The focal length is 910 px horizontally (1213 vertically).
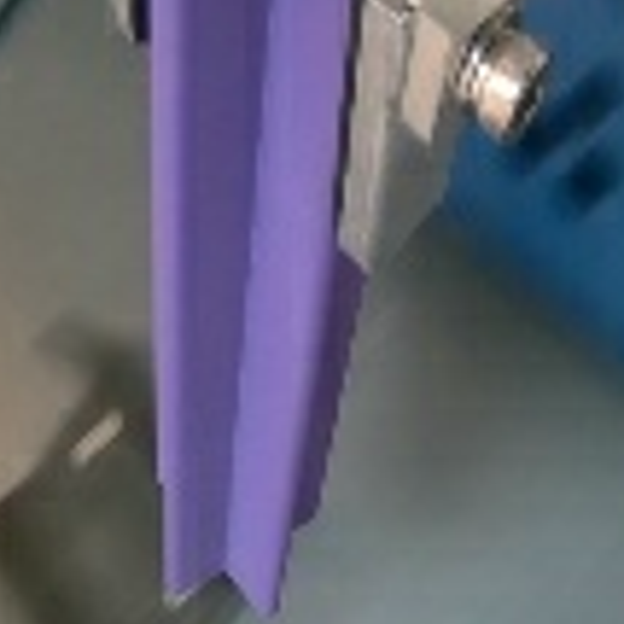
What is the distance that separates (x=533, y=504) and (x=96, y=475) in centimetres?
22.0

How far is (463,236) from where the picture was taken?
45.7 cm

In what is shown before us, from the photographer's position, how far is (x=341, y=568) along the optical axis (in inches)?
17.71

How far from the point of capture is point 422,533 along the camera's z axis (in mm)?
444

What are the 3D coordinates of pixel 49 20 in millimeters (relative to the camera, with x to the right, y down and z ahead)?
(-156, -130, 523)

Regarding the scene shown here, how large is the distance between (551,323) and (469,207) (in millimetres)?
67

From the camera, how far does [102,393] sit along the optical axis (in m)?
0.482

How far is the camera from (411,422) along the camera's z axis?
45.2 cm

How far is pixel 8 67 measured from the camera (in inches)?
20.70

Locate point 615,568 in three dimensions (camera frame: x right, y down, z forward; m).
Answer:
(0.135, 0.086, 0.425)

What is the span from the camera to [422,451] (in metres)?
0.449

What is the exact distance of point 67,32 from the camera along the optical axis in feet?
1.705

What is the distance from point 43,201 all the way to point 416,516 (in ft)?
0.805

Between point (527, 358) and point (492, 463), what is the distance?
1.61 inches

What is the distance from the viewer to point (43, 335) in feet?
1.640

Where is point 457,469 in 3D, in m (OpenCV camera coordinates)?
(0.068, 0.056, 0.444)
